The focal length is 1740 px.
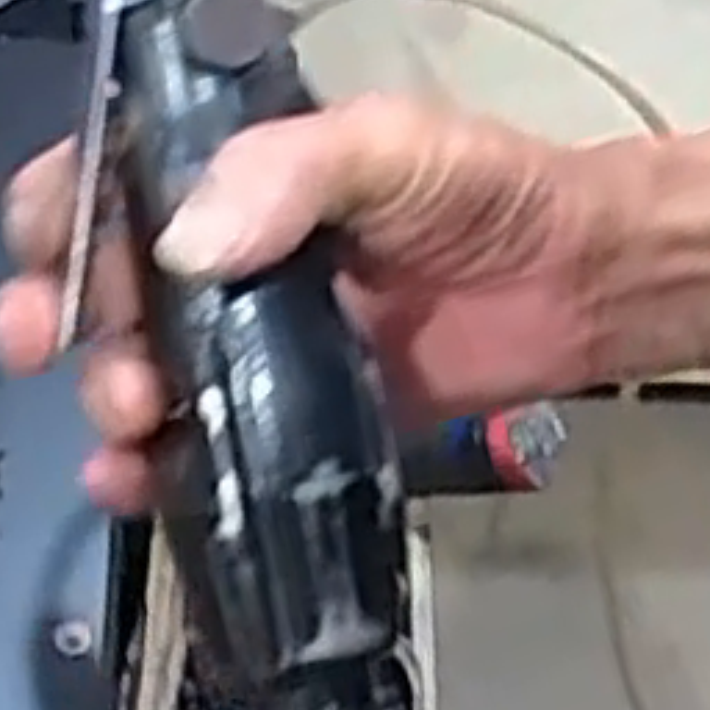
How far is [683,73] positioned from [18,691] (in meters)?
0.992

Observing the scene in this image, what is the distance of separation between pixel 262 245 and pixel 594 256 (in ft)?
0.296

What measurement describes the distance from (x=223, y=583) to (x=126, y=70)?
0.116 m

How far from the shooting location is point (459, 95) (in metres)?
1.328

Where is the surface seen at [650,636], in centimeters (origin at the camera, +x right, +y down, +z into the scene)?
(28.0, 26.5, 167.0)

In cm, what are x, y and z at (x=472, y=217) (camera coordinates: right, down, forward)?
(2.7, -3.1, 39.3)

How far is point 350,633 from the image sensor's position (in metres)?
0.374

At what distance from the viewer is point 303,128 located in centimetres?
37.3

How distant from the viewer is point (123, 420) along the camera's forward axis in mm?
381

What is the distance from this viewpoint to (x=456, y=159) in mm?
385

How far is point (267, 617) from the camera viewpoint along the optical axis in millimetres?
373

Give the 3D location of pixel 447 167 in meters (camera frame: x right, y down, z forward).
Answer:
(0.021, -0.042, 0.384)

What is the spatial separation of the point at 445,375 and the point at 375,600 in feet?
0.201

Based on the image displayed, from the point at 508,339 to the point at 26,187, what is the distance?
118 mm

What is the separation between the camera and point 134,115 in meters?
0.391

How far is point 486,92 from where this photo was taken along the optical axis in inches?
52.68

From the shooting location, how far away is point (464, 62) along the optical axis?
1.319m
